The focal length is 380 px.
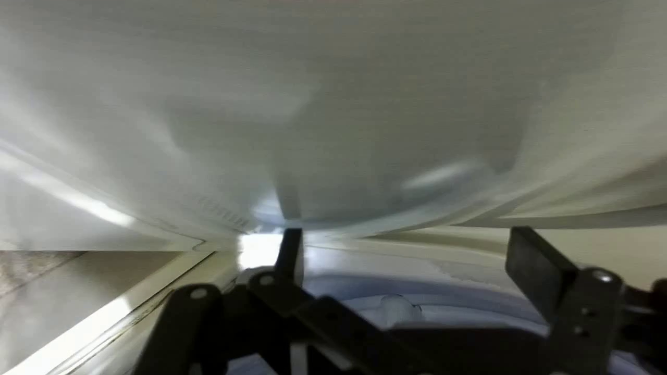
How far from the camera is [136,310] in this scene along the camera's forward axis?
37.6 cm
